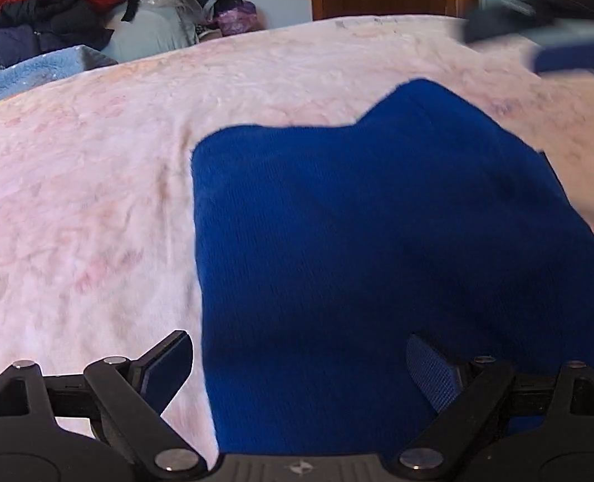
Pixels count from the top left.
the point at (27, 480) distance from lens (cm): 4.7
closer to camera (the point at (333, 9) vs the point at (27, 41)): point at (27, 41)
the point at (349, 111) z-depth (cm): 38.2
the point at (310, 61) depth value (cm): 50.3
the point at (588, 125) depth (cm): 33.7
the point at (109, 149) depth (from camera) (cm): 37.0
